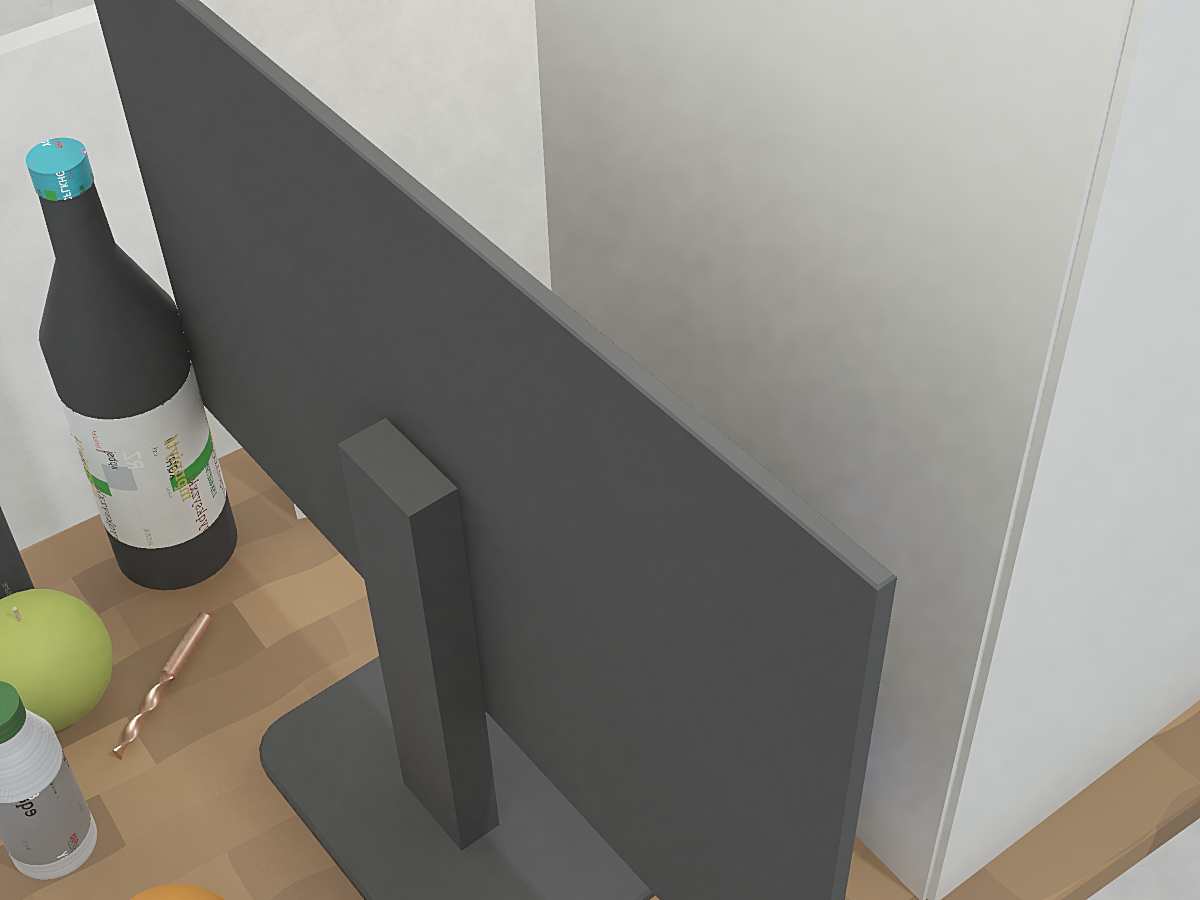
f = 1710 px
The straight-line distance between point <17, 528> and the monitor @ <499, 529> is 0.718m.
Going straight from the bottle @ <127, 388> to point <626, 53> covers 0.353m.
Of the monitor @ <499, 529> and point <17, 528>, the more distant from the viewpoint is point <17, 528>.
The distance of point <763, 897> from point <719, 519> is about 0.200m.
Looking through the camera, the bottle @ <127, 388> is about 0.931m away.
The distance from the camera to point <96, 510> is 1.344m.
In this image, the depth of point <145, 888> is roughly 0.912m.
